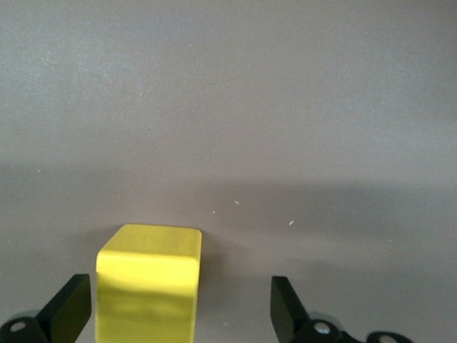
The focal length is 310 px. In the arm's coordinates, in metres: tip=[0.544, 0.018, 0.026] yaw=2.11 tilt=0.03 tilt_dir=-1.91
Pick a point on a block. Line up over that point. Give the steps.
Block: at (148, 298)
Going straight down, the gripper lands at: (183, 283)
Error right in the picture ≈ -0.016 m
Error up in the picture ≈ 0.000 m
Picture right, in the arm's axes = (cos(yaw), sin(yaw)) = (cos(2.11), sin(2.11)) = (-0.513, 0.858)
Picture up, in the arm's axes = (-sin(yaw), cos(yaw)) = (-0.858, -0.513)
Move = error right × picture right + error up × picture up = -0.016 × (-0.513, 0.858) + 0.000 × (-0.858, -0.513) = (0.008, -0.014) m
New position = tip + move = (0.544, 0.018) + (0.008, -0.014) = (0.552, 0.004) m
Length of the move = √(0.008² + (-0.014)²) = 0.016 m
Lined up before moving (within 0.02 m)? 0.016 < 0.02, so yes
